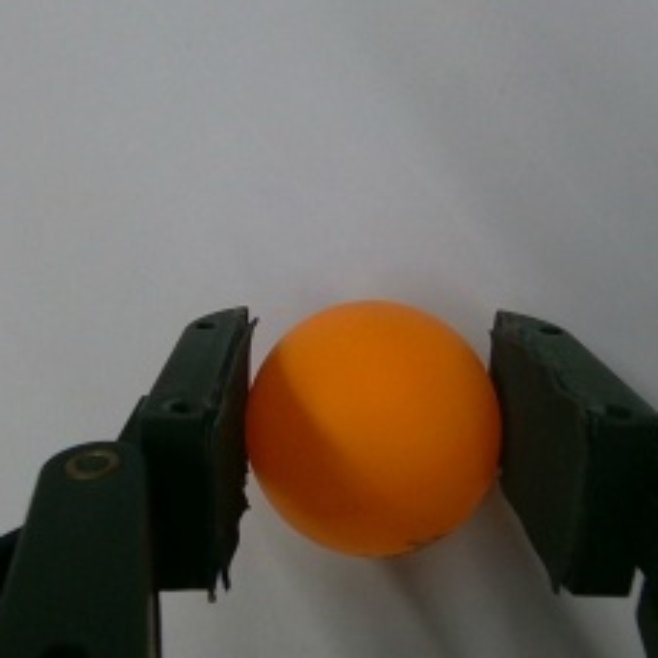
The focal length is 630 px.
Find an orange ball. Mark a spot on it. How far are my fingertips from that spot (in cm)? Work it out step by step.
Where the fingertips would meet: pixel (357, 348), depth ≈ 11.2 cm
Orange ball: pixel (373, 411), depth ≈ 7.7 cm
Ahead = object depth − fingertip depth = 7.7 − 11.2 = -3.5 cm
Right of the fingertips ≈ -0.1 cm
Down from the fingertips ≈ 0.6 cm
Straight-line distance = √(ahead² + right² + down²) = √((-3.5)² + (-0.1)² + 0.6²) = 3.6 cm
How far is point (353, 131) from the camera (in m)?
0.143
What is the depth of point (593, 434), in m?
0.067
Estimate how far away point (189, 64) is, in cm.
15.7
